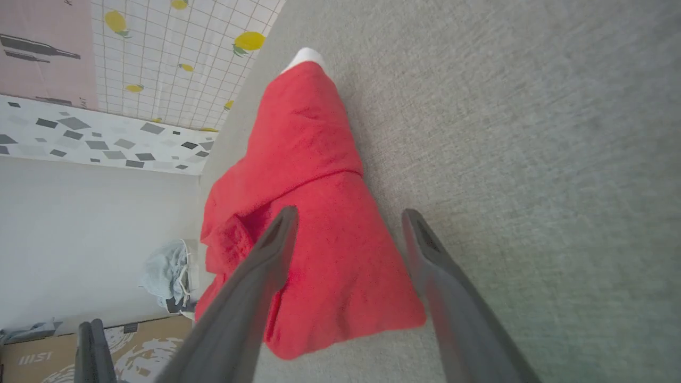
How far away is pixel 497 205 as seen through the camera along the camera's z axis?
0.305ft

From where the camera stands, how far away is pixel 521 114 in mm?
87

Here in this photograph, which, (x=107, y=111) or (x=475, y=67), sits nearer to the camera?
(x=475, y=67)

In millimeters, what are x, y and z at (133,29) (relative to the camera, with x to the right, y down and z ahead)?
(-607, -475, 742)

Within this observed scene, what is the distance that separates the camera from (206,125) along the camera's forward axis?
1246 mm

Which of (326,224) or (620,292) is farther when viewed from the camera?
(326,224)

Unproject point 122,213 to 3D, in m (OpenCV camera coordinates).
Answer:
(-1.313, 0.133, 1.546)

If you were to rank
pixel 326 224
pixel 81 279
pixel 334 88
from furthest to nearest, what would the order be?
pixel 81 279, pixel 334 88, pixel 326 224

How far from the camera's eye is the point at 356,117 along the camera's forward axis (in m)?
0.155

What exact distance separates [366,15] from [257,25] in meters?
0.819

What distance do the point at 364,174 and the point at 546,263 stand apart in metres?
0.089

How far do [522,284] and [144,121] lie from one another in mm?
1421

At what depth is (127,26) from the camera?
73.1 cm

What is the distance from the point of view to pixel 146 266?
142.1 cm

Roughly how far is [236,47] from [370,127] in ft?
3.048

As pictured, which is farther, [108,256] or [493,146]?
[108,256]

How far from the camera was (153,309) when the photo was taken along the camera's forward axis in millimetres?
1598

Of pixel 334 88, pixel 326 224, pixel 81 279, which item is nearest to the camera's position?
pixel 326 224

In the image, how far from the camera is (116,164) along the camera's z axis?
4.605 ft

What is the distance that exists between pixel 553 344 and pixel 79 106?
1.444 meters

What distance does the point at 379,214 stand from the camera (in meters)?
0.137

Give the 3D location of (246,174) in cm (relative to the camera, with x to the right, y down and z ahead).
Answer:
(-5.2, -0.9, 14.6)

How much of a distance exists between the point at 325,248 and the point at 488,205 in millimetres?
68
